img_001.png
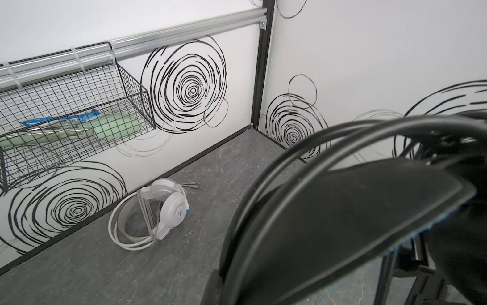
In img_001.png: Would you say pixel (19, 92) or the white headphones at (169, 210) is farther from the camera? the white headphones at (169, 210)
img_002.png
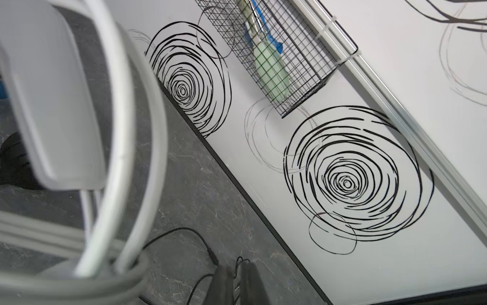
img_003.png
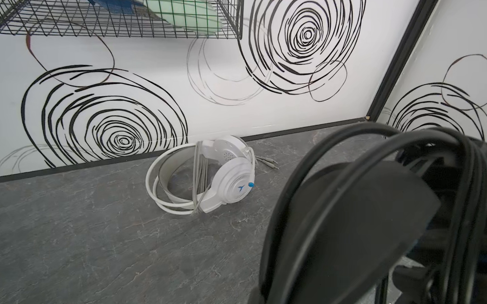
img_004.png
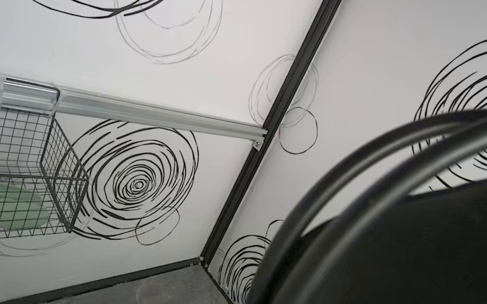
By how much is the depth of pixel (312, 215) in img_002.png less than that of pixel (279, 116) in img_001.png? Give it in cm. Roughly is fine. 24 cm
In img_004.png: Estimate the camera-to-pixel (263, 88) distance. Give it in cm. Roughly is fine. 83 cm
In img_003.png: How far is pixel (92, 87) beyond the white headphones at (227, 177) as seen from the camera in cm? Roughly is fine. 9 cm
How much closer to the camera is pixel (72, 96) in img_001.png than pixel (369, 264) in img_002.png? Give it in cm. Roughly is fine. 21 cm
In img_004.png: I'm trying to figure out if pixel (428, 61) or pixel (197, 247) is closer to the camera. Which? pixel (428, 61)
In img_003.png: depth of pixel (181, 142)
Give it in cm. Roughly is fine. 64 cm
